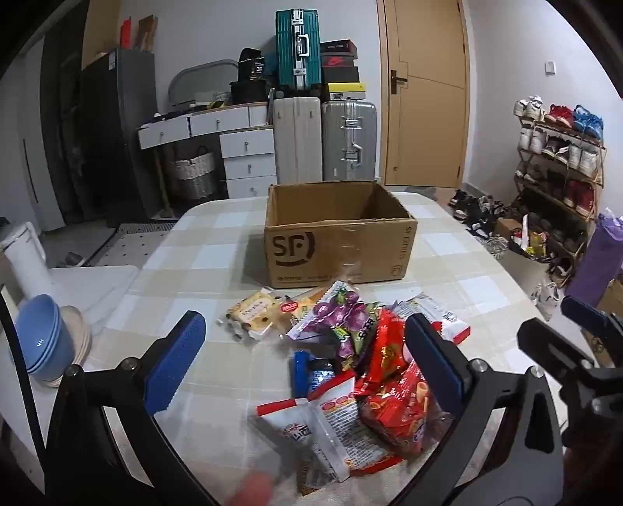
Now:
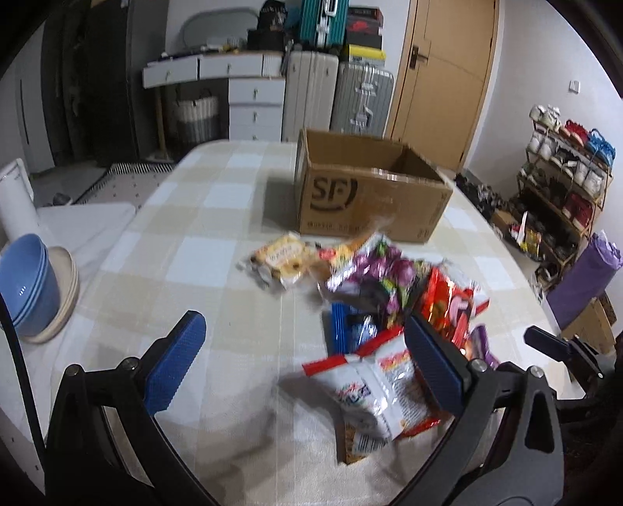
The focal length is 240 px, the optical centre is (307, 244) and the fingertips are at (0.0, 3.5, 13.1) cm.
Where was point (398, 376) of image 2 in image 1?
[340, 418]
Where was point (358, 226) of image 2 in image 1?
[327, 274]
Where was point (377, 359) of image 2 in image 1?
[320, 403]
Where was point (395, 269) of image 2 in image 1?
[351, 315]
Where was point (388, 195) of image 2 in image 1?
[348, 240]
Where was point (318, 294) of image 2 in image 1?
[285, 343]
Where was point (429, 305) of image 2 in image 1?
[380, 348]
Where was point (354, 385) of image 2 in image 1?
[296, 425]
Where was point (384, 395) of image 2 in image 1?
[325, 434]
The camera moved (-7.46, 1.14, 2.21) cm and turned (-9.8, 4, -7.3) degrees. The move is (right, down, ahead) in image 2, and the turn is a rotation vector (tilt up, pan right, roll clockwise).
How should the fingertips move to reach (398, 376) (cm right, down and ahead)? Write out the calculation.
Match in image 1: (340, 418)
Lens distortion: too large to triangulate
Depth by eye ≈ 17.3 cm
Right of the camera ≈ 7.9 cm
Down from the camera ≈ 11.3 cm
Offset = (right, down, depth) − fingertips = (7.9, 11.3, 17.3) − (0.0, 3.5, 13.1) = (7.9, 7.8, 4.2) cm
Between the fingers? no
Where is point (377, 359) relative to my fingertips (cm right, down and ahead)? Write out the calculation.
Match in image 1: (320, 403)
Lens distortion: too large to triangulate
Depth by eye ≈ 17.8 cm
Right of the camera ≈ 5.9 cm
Down from the camera ≈ 9.6 cm
Offset = (right, down, depth) − fingertips = (5.9, 9.6, 17.8) − (0.0, 3.5, 13.1) = (5.9, 6.1, 4.7) cm
Between the fingers? no
